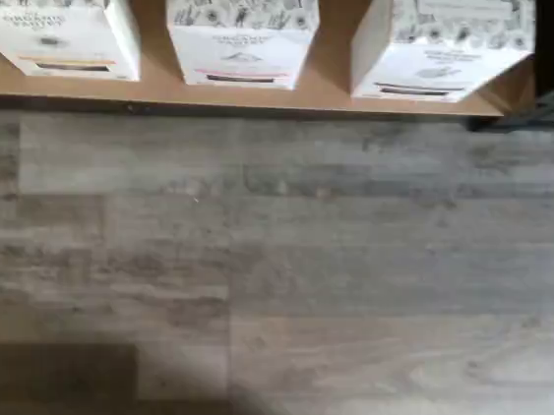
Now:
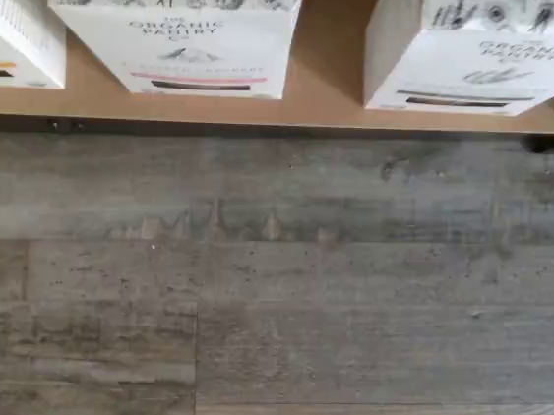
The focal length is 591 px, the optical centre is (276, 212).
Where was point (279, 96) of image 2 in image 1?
[291, 87]
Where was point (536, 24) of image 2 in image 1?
[458, 39]
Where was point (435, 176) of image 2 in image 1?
[401, 148]
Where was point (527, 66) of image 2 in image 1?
[456, 66]
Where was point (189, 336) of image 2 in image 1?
[223, 266]
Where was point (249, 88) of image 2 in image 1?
[273, 80]
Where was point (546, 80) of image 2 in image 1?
[470, 75]
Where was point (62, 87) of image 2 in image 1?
[137, 79]
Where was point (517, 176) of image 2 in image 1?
[460, 149]
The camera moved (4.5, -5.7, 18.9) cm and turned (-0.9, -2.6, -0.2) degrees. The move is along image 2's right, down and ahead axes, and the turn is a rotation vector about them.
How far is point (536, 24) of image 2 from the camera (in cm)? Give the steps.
Same point in image 1: (458, 39)
Lens distortion: small
With the camera's turn undone = (458, 39) rotated by (0.9, 2.6, 0.2) degrees = (489, 27)
Parallax in x = 489 - 536 = -47 px
Pixels from centre = 489 - 276 = 213 px
Depth = (focal length * move right - pixels from centre * move ahead) / parallax = (591 * 4.5 - 213 * 18.9) / (-47) = (2659.5 - 4025.7) / (-47) = -1366.2 / (-47) = 29.1 cm
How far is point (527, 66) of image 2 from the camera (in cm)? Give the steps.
Same point in image 1: (456, 66)
Lens distortion: small
With the camera's turn undone = (456, 66) rotated by (0.9, 2.6, 0.2) degrees = (487, 55)
Parallax in x = 487 - 527 = -40 px
Pixels from centre = 487 - 276 = 211 px
Depth = (focal length * move right - pixels from centre * move ahead) / parallax = (591 * 4.5 - 211 * 18.9) / (-40) = (2659.5 - 3987.9) / (-40) = -1328.4 / (-40) = 33.2 cm
